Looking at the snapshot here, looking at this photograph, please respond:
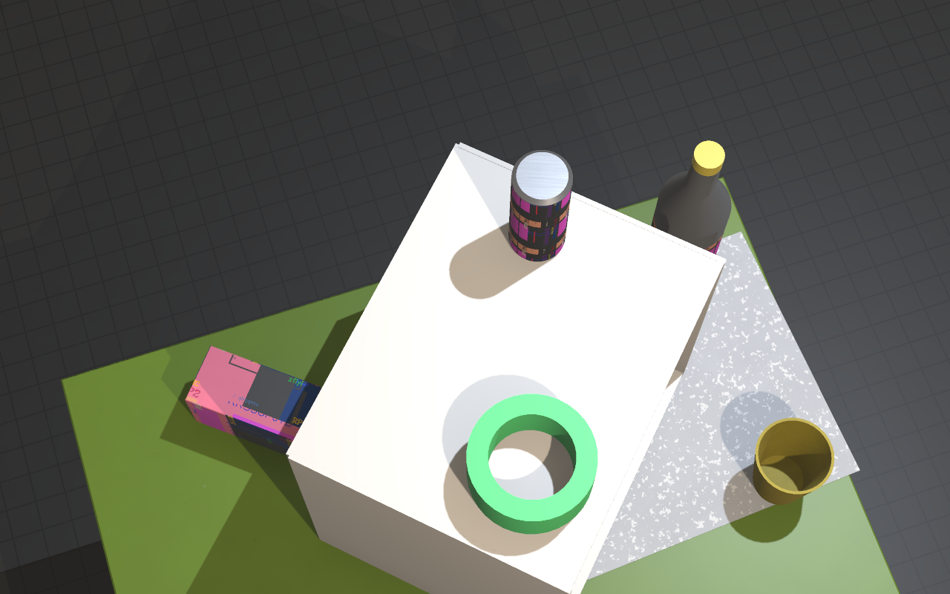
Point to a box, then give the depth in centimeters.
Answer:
[250,399], 174.2 centimeters

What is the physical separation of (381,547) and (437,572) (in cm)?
6.3

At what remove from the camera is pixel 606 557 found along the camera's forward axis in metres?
1.760

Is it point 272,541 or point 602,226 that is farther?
point 272,541

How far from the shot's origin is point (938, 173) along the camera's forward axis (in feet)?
8.517

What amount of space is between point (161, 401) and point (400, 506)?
0.474m

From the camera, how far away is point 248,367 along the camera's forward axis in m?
1.755

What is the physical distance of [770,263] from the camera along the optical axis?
8.335 ft

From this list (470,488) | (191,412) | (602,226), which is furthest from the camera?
(191,412)

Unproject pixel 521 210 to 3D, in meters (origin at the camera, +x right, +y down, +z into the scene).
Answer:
(0.040, -0.075, 1.435)

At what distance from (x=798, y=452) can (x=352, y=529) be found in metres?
0.495

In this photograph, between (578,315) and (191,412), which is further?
(191,412)

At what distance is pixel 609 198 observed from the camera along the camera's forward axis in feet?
8.465

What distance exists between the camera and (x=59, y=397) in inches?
96.95

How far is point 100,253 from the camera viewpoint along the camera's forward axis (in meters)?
2.546

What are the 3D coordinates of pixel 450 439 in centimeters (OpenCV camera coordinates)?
(-2.1, 12.7, 147.0)

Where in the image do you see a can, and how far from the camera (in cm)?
[539, 205], 141.0 cm

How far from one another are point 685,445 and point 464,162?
1.457ft

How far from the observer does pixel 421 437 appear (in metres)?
1.471
